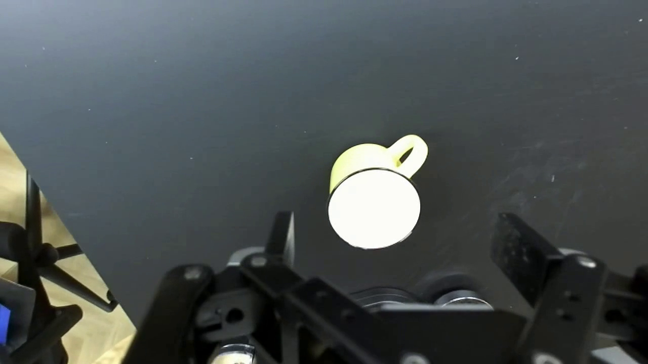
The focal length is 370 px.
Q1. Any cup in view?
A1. yes

